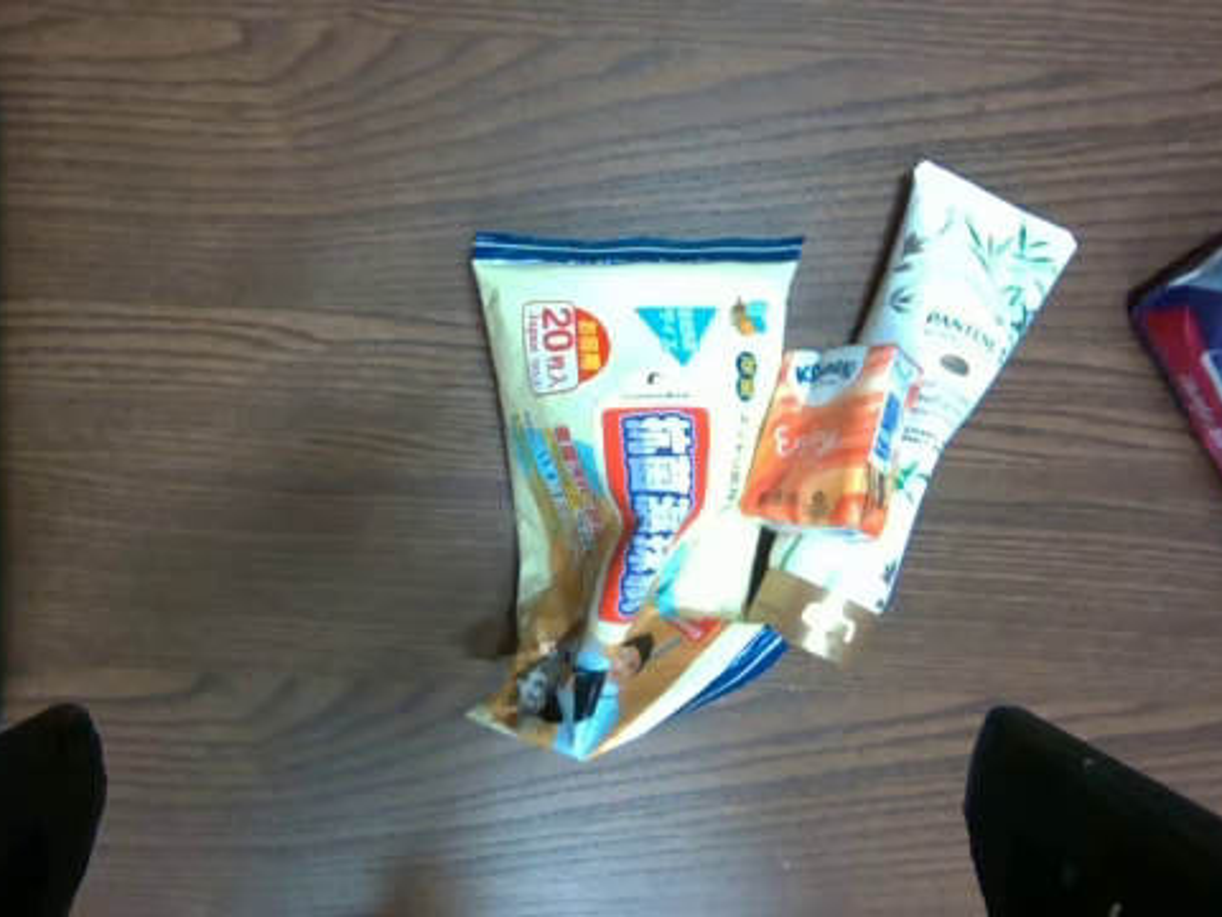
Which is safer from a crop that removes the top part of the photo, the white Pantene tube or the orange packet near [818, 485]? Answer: the orange packet
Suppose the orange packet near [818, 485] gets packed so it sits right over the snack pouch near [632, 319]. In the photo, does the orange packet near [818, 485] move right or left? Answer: left
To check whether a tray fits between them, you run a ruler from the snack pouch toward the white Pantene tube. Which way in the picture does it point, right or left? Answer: right
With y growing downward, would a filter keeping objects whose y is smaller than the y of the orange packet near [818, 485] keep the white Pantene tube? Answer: yes
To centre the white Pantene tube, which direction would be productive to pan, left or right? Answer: right
